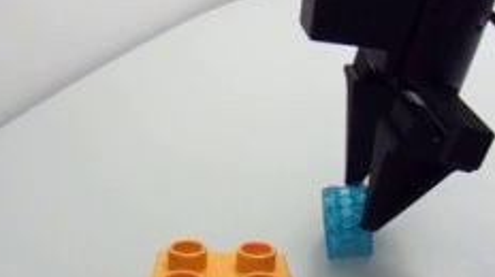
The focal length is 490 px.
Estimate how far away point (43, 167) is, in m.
0.529
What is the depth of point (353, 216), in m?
0.302
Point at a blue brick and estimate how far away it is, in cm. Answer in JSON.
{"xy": [348, 220], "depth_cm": 30.3}
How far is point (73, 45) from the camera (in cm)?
73.7
